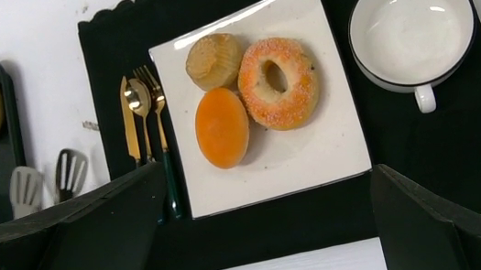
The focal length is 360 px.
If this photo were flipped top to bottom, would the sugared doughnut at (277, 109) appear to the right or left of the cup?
left

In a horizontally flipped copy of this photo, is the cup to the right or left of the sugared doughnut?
left

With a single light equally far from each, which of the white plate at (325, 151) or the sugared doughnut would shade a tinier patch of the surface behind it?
the sugared doughnut

